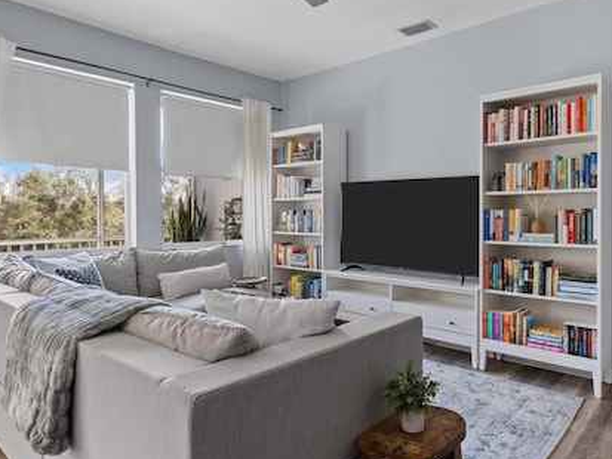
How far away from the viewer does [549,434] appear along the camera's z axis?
7.46 ft

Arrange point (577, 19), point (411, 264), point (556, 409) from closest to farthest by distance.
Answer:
point (556, 409)
point (577, 19)
point (411, 264)

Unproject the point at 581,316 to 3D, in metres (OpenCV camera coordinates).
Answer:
(1.94, 0.61, 3.06)

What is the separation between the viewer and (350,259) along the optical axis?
14.5ft

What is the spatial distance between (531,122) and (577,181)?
1.69 feet

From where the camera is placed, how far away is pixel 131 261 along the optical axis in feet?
12.1

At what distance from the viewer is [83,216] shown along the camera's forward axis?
3.98 metres

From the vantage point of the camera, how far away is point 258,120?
493 centimetres

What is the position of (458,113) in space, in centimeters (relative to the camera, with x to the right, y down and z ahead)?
(131, -100, 378)

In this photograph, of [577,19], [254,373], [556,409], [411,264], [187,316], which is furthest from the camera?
[411,264]

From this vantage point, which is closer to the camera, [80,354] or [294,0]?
[80,354]

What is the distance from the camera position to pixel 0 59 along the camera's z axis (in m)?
3.28

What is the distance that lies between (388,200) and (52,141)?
2.77 m

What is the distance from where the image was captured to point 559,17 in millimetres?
3186

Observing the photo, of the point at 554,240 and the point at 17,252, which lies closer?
the point at 554,240

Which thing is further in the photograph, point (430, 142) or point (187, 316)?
point (430, 142)

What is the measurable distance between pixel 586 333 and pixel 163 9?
3738 millimetres

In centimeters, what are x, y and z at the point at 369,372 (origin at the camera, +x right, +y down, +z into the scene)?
(21, 47, 150)

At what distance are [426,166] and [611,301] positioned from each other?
1797mm

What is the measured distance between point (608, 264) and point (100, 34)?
4.22 m

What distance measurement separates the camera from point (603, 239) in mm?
2765

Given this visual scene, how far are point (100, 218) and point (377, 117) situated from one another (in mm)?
2688

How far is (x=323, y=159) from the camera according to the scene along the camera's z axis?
14.6 ft
